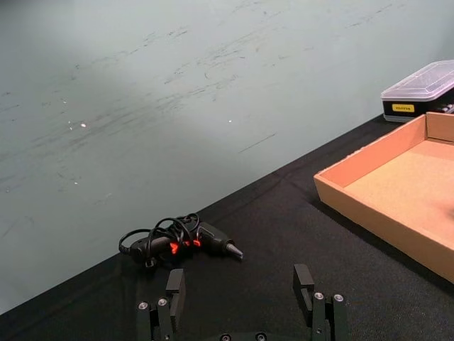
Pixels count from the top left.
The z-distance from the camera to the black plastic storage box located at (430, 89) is 43 cm.
